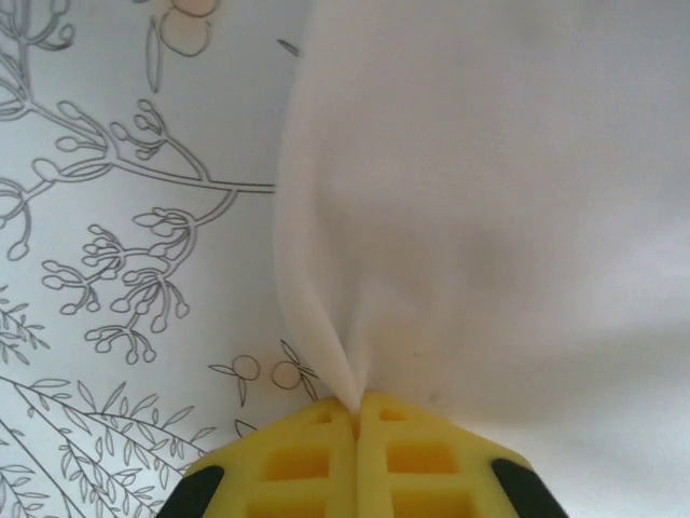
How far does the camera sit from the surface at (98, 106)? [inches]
3.3 in

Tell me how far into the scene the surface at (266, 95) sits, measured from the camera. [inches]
3.2 in

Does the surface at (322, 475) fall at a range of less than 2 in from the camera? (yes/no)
No

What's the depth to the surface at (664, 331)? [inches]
3.4 in

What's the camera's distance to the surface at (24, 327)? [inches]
3.7 in

